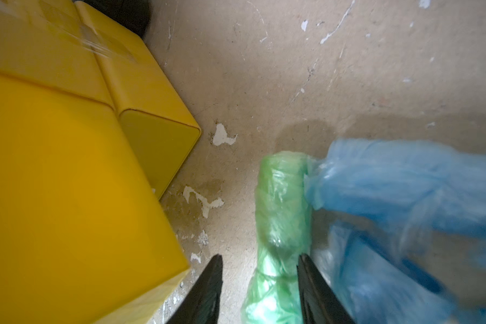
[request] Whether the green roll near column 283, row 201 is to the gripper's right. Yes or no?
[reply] Yes.
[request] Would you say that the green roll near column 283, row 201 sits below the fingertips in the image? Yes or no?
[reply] No.
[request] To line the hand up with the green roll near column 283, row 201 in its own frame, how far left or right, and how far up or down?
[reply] Right: 1.4 cm, up: 2.2 cm.
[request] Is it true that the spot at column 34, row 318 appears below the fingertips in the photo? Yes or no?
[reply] Yes.
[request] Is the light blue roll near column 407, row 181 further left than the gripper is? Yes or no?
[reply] No.
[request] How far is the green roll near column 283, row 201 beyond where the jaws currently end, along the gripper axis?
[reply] Approximately 2.1 cm.
